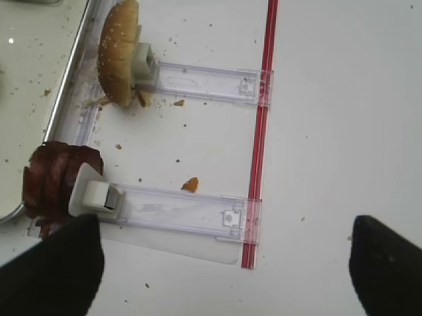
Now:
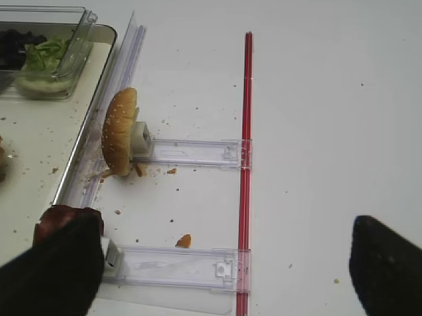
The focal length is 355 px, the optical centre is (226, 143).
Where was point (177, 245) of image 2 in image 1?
[183, 188]
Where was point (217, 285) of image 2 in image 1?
[223, 234]
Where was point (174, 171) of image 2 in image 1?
[181, 103]
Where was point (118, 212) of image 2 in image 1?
[119, 147]
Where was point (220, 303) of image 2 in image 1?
[225, 253]
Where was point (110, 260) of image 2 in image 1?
[110, 203]
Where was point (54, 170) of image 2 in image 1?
[46, 92]
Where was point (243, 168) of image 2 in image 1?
[260, 106]
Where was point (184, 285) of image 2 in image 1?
[189, 231]
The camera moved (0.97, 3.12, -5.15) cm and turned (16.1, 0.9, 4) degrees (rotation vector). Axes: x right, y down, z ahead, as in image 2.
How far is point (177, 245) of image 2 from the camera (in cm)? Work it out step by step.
Same point in image 1: (183, 188)
Lens distortion: small
With the camera's turn undone = (183, 188) rotated by (-16.1, -0.9, -4) degrees = (181, 300)
Parallax in y = 300 - 245 = 55 px
Pixels from centre = 300 - 143 = 157 px
Depth = (focal length * move down - pixels from centre * move ahead) / parallax = (355 * 3.12 - 157 * (-5.15)) / 55 = (1107.6 - (-808.55)) / 55 = 1916.15 / 55 = 34.8 cm
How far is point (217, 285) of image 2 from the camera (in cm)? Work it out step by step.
Same point in image 1: (223, 234)
Lens distortion: small
With the camera's turn undone = (223, 234) rotated by (-16.1, -0.9, -4) degrees = (228, 352)
Parallax in y = 352 - 285 = 67 px
Pixels from centre = 352 - 143 = 209 px
Depth = (focal length * move down - pixels from centre * move ahead) / parallax = (355 * 3.12 - 209 * (-5.15)) / 67 = (1107.6 - (-1076.35)) / 67 = 2183.95 / 67 = 32.6 cm
